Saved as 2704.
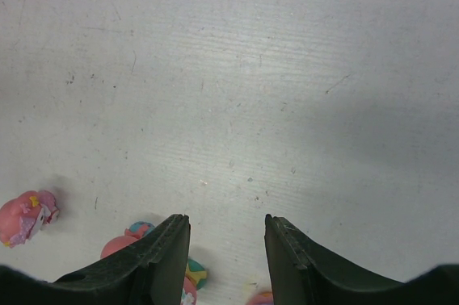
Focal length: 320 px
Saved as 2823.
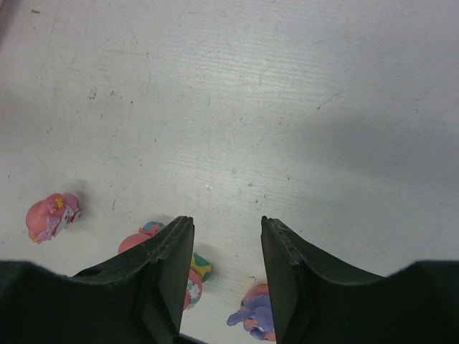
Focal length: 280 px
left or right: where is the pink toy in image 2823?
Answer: left
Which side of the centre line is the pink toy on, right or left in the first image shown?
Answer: left
